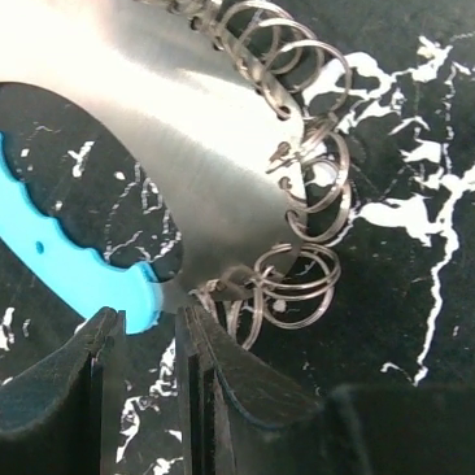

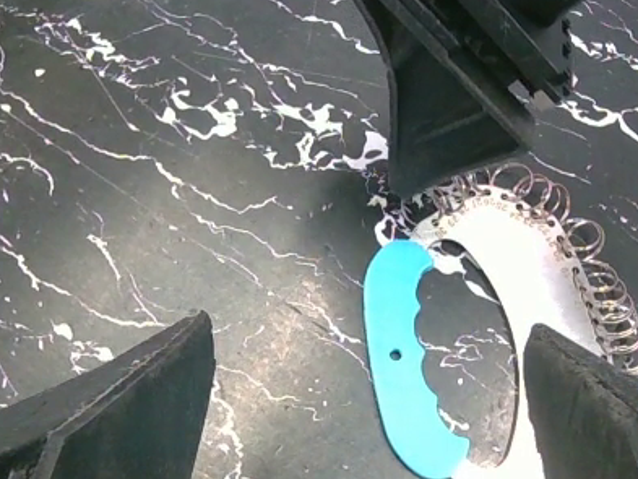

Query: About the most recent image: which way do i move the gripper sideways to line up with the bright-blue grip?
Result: right
